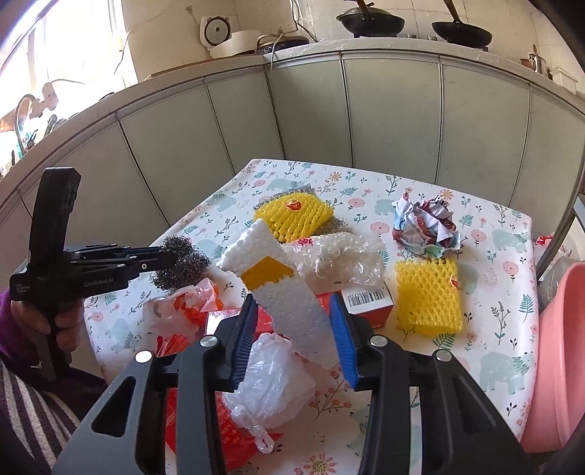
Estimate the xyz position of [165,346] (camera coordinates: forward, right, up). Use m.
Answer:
(0.151, -0.106, -0.087)

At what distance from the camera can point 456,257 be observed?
0.199 meters

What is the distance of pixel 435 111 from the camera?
0.637m

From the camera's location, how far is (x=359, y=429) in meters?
0.112

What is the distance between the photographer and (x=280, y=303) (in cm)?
11.8

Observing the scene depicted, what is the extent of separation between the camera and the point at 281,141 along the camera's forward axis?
111.7 cm

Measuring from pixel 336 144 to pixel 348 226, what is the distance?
84.6 cm

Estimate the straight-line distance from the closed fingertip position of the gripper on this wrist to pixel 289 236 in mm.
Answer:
101

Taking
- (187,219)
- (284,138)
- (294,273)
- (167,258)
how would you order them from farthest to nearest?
(284,138)
(187,219)
(167,258)
(294,273)

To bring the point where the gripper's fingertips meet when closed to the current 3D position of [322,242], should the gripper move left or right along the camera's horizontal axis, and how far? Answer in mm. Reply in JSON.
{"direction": "right", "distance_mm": 21}

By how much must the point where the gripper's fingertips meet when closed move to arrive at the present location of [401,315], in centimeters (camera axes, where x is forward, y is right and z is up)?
(3.1, 8.6, -2.3)

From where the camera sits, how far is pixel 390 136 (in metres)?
0.818

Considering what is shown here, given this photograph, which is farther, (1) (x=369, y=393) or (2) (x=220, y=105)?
(2) (x=220, y=105)

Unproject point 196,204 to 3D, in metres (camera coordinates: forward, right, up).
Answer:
(0.783, -0.361, 0.139)

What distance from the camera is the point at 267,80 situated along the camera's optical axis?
88.7 cm

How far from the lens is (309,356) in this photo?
123 mm

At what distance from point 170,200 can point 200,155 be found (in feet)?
0.643

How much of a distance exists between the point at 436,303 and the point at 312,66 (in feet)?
3.299

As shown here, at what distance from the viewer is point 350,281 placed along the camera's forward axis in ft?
0.515

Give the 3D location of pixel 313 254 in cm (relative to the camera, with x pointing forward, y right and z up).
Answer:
(16.4, 1.4, -1.0)

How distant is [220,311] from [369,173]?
0.963 feet

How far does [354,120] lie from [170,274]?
36.80 inches

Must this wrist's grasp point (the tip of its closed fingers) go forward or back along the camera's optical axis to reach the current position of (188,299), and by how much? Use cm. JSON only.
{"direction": "forward", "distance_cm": 4.9}

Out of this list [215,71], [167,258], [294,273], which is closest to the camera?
[294,273]

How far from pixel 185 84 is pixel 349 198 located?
712 millimetres

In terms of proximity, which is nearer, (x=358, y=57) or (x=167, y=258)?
(x=167, y=258)

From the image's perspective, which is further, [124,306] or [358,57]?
[358,57]
